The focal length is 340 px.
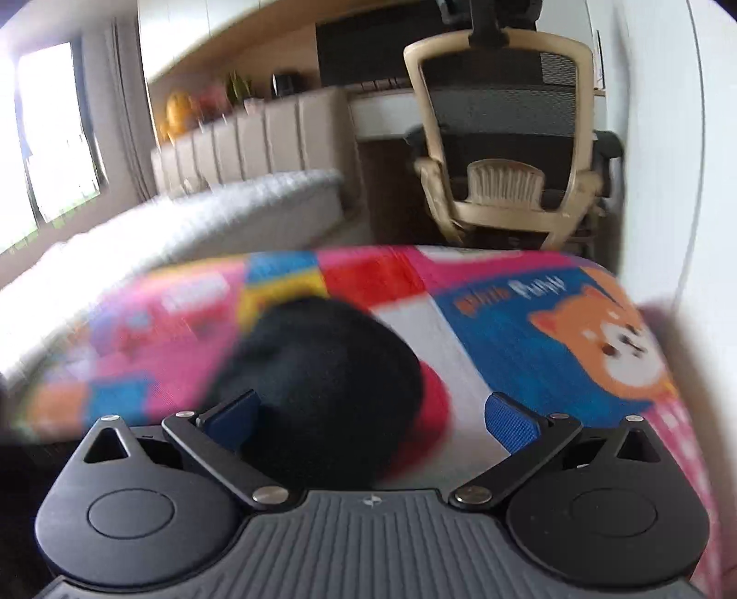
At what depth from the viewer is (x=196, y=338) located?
1.028ft

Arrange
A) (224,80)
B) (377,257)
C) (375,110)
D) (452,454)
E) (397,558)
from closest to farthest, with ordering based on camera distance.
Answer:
(397,558) → (452,454) → (377,257) → (375,110) → (224,80)

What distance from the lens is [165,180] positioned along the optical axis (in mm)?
1682

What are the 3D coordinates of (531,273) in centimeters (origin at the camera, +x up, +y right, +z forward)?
(3.9, 15.7, 31.7)

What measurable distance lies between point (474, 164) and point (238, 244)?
648mm

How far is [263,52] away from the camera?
1.538m

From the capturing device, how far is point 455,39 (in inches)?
22.37

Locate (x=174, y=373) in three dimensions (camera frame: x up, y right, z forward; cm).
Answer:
(-5.7, -18.5, 28.0)

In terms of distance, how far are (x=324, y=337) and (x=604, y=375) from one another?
7.70 inches

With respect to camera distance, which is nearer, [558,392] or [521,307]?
[558,392]

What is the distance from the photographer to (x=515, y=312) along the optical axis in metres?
0.274

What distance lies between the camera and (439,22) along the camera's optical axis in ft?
3.518

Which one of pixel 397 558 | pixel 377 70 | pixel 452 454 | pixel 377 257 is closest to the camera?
pixel 397 558

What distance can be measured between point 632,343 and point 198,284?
0.464 m

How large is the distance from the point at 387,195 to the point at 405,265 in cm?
122.3

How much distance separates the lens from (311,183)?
3.544 feet

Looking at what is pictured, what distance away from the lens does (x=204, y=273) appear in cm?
41.1

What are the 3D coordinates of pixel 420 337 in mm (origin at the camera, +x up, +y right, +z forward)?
(-20, 37, 271)

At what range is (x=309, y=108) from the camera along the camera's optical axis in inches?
44.31

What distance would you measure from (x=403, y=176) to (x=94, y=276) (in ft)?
4.410

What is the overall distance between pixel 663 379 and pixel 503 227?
0.666 meters

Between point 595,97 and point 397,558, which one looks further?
point 595,97

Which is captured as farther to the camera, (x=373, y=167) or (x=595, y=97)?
(x=373, y=167)
